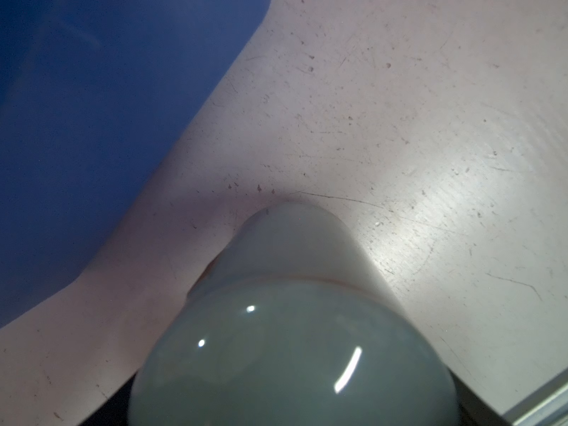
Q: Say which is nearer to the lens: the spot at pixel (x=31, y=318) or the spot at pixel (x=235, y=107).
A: The spot at pixel (x=235, y=107) is nearer the lens.
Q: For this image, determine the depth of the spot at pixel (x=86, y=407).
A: The depth is 21.4 cm.
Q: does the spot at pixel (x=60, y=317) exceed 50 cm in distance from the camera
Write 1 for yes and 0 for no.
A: 0
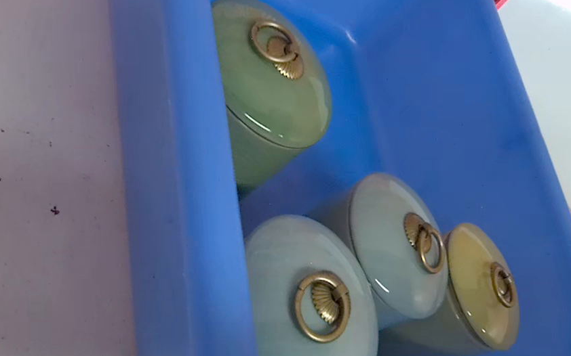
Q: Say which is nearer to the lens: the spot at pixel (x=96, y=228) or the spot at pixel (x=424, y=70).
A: The spot at pixel (x=96, y=228) is nearer the lens.
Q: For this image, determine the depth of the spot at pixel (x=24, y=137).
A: The depth is 23.3 cm.
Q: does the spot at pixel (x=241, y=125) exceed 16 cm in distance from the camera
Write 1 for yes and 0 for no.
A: 1
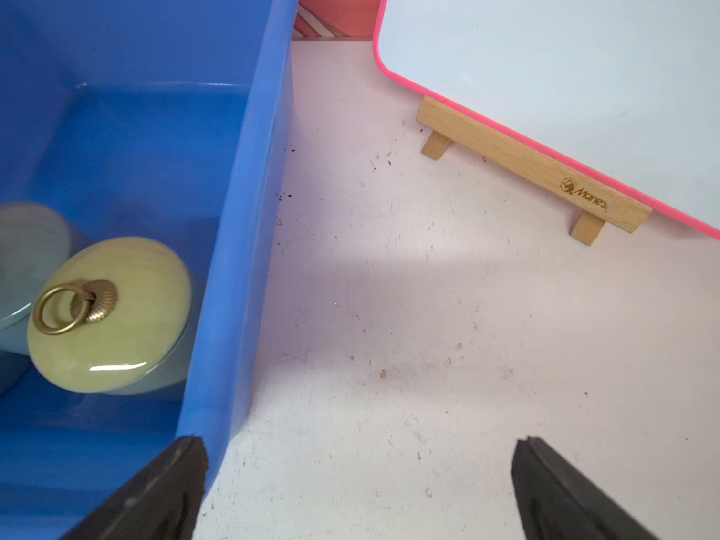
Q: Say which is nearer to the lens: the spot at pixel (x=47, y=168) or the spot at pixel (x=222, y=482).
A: The spot at pixel (x=222, y=482) is nearer the lens.
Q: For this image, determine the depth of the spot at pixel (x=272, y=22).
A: The depth is 20.7 cm.
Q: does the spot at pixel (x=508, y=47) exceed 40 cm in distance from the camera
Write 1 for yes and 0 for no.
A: 0
